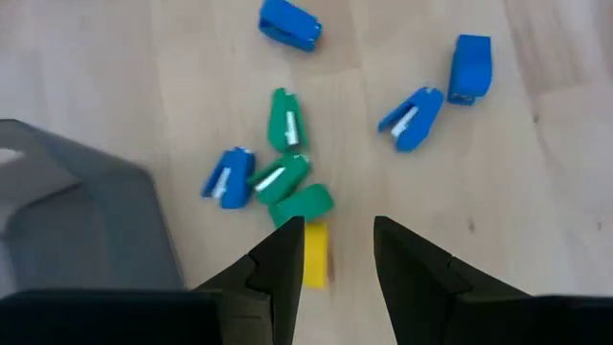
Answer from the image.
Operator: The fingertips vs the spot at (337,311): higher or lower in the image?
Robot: Higher.
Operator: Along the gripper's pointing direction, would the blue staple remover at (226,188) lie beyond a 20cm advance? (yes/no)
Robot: No.
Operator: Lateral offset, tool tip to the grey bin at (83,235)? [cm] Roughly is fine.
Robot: 17cm to the left.
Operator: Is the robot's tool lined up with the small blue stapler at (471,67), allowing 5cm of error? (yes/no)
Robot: No.
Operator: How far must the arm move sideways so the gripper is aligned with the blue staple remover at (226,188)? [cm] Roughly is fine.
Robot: 6cm to the left.
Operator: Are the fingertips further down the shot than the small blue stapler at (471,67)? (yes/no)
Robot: Yes.
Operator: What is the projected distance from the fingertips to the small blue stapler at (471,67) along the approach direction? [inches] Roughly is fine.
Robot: Roughly 4in.
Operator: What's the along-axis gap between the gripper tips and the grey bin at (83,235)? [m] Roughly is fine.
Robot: Roughly 0.10m.
